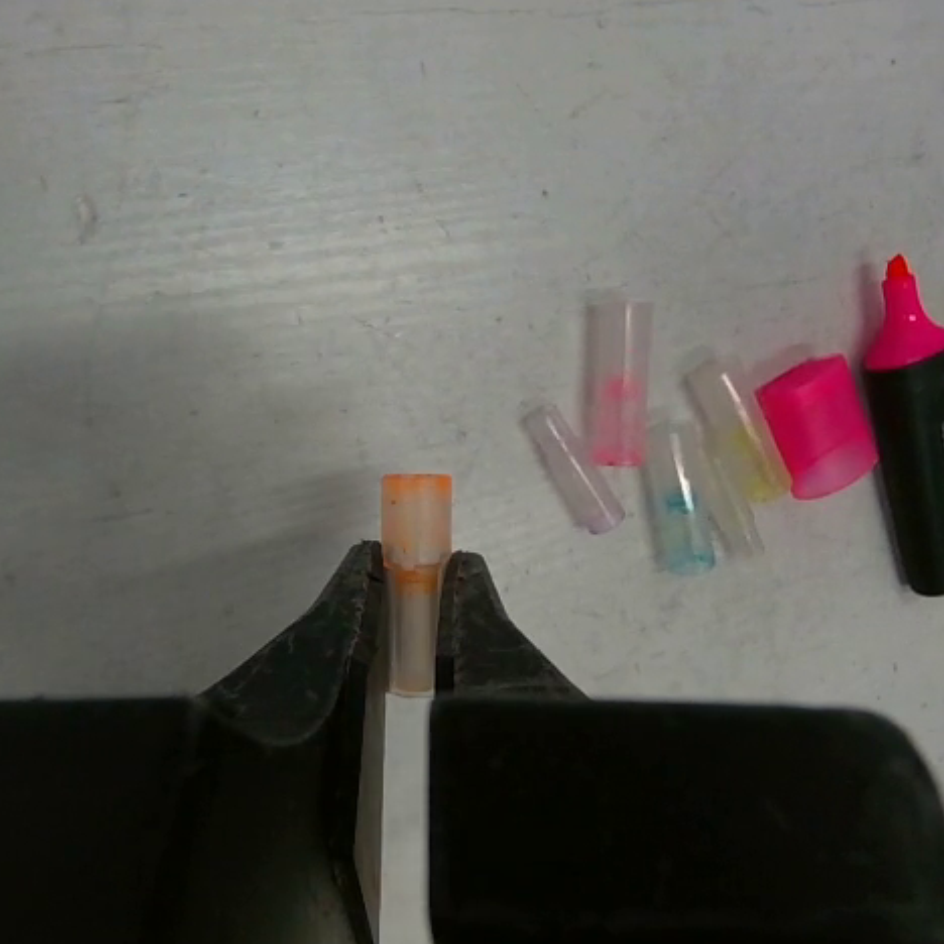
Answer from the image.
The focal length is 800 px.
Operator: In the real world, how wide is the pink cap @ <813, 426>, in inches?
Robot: 1.0 in
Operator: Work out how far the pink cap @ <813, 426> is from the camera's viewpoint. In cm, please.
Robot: 20.3 cm
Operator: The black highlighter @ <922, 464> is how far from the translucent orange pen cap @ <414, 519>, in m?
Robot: 0.159 m
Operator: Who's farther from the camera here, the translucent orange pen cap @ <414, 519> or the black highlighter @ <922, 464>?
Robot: the black highlighter
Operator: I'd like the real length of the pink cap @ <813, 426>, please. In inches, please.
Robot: 1.3 in
